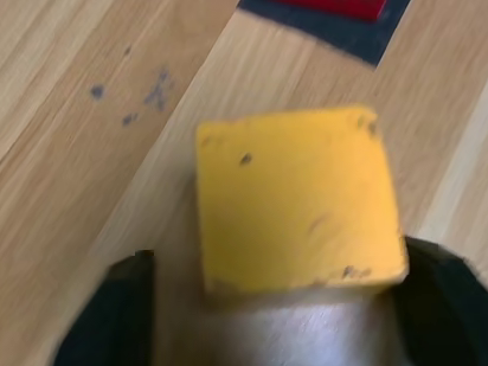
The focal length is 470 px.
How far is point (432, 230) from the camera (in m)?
0.128
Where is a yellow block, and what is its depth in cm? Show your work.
Position in the image: (296, 194)
Edge pixels: (199, 209), (395, 196)
Apparent size = sqrt((395 - 199)^2 + (209 - 196)^2) = 196 px
True size: about 4.2 cm
Distance = focal length * true size / apparent size = 470 * 4.2 / 196 = 10.1 cm
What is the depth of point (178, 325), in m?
0.125
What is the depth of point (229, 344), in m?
0.123
